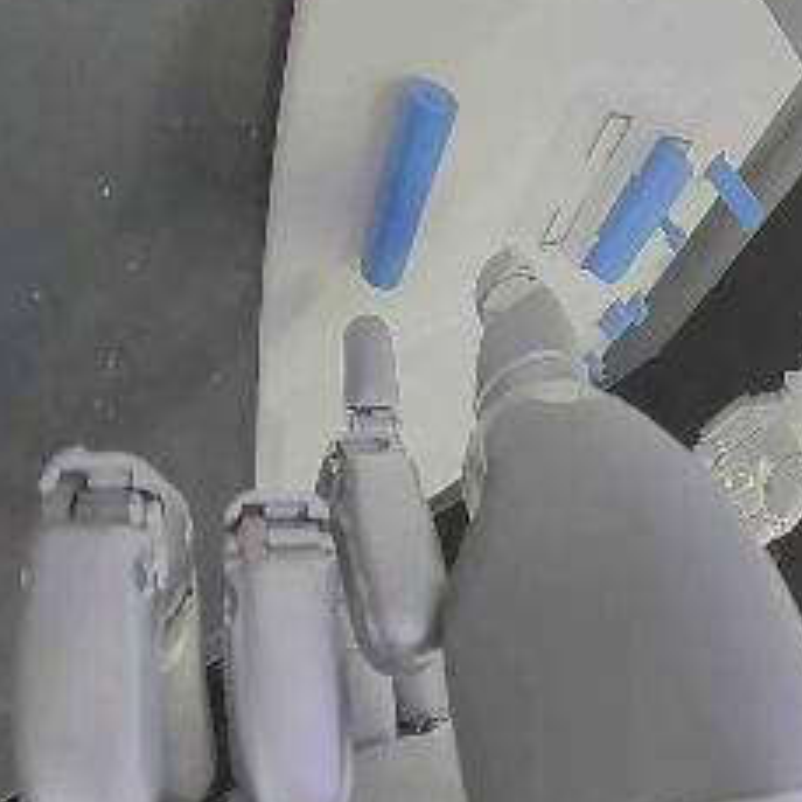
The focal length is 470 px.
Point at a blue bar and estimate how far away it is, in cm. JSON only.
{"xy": [425, 110], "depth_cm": 10.3}
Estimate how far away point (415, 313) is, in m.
0.195
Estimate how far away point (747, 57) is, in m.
0.206
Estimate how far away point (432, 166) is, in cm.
11.5
